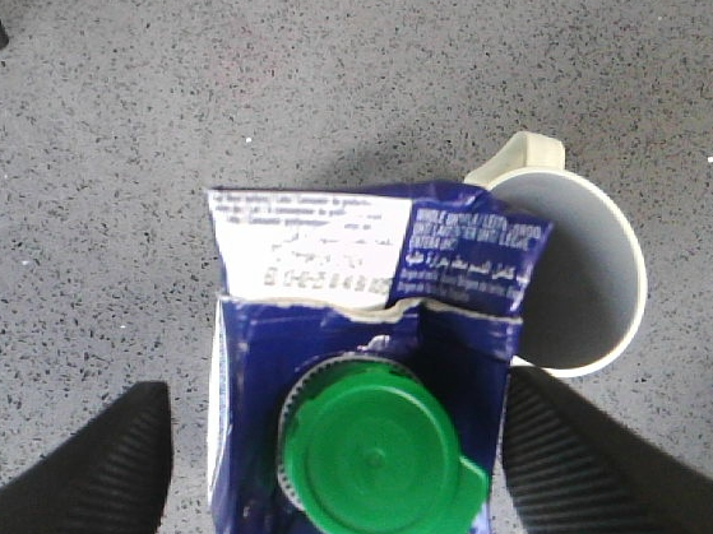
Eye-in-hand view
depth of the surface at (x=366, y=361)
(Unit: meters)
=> About 0.120 m.
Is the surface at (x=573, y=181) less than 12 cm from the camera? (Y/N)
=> N.
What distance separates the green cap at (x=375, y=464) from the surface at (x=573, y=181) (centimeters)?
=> About 18.9 cm.
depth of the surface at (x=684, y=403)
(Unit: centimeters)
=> About 35.7 cm.
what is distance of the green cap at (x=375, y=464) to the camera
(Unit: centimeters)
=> About 11.0 cm.
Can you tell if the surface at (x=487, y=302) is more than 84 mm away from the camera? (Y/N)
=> Y.
